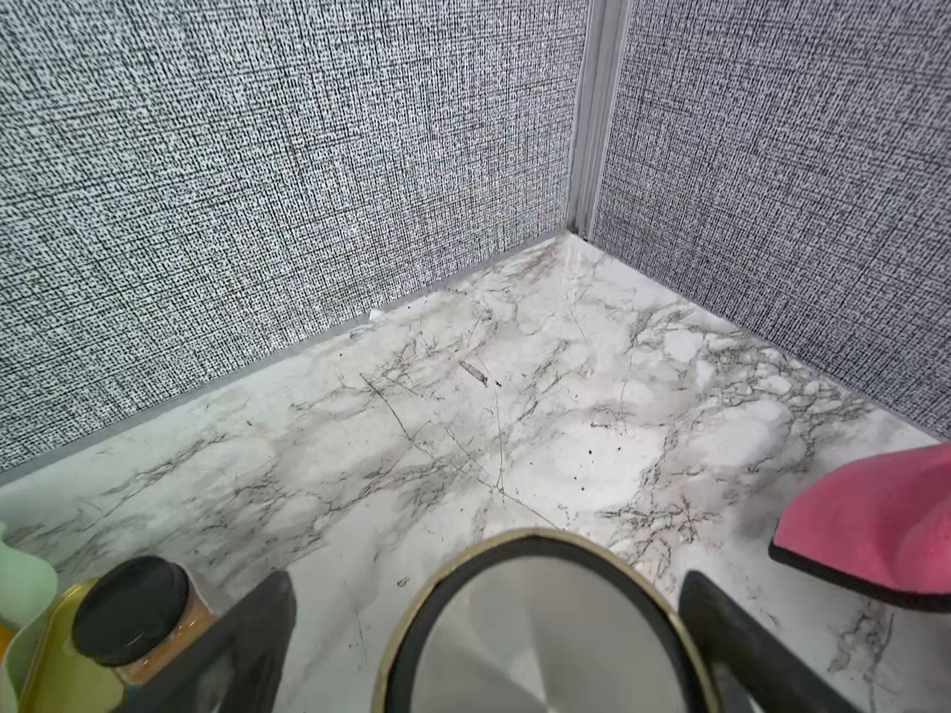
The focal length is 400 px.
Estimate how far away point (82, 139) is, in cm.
30.6
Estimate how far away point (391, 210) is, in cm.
48.3
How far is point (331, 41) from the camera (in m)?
0.363
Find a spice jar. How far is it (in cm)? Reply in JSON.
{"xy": [150, 607], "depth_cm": 18.5}
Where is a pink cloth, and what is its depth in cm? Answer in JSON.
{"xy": [918, 521], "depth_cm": 20.6}
